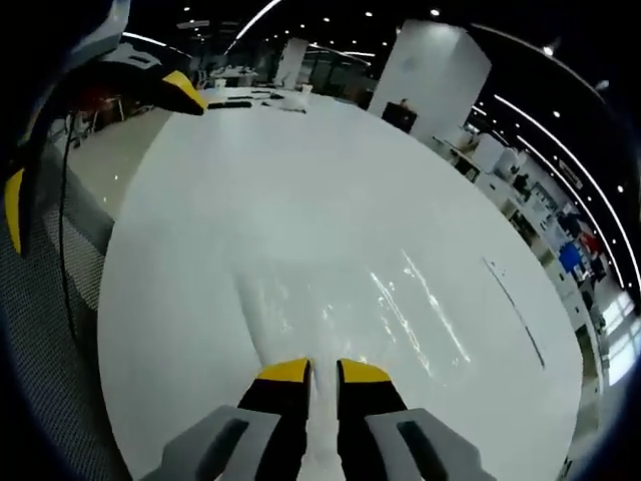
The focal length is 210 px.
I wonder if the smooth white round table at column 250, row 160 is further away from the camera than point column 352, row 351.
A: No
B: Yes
B
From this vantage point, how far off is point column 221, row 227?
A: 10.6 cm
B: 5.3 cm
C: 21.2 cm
C
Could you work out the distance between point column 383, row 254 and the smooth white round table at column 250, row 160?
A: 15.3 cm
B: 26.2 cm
B
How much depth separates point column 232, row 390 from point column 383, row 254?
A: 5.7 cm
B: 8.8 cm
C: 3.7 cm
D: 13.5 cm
D
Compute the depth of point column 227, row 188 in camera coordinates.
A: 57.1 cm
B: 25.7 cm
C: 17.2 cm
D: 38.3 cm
B
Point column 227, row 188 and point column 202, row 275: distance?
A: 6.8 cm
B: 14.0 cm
B
